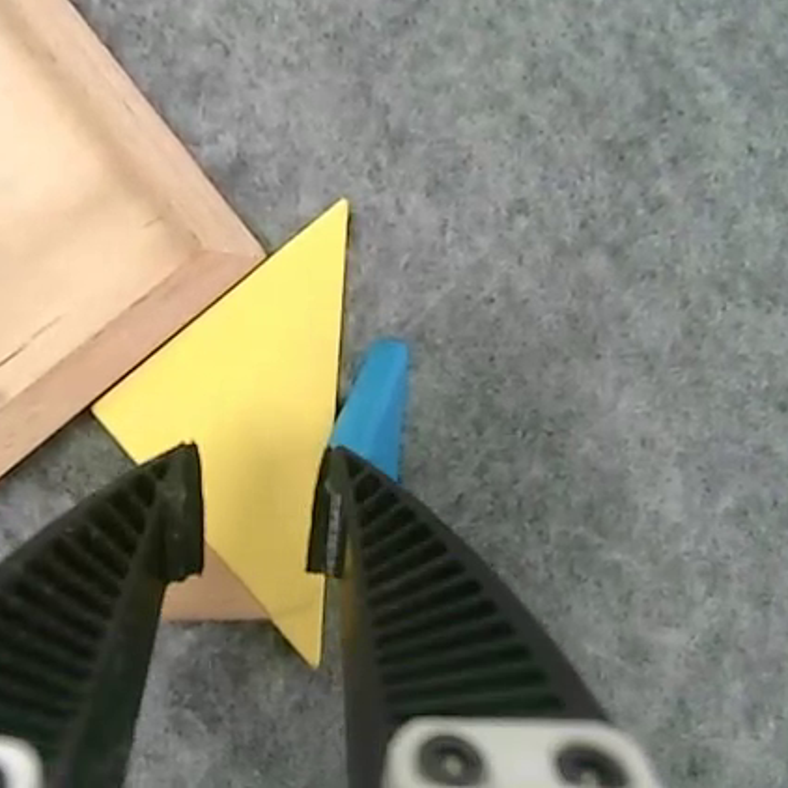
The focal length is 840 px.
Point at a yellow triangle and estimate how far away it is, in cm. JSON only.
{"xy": [262, 378], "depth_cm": 17.1}
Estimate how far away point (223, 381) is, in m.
0.17
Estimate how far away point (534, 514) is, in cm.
19.4
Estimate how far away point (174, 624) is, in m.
0.17
